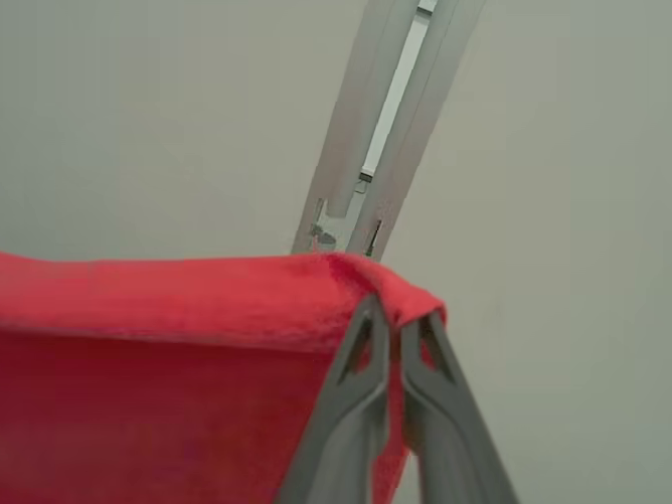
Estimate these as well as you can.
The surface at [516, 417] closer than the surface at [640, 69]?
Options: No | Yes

No

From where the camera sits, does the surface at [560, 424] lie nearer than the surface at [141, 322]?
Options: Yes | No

No

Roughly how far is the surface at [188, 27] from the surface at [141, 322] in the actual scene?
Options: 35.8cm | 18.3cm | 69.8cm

35.8cm

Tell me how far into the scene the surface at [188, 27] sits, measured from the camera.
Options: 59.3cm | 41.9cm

41.9cm

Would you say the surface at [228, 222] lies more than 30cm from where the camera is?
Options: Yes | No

Yes

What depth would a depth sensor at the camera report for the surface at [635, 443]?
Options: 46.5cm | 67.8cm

46.5cm

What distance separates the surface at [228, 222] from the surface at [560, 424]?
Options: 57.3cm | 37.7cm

37.7cm

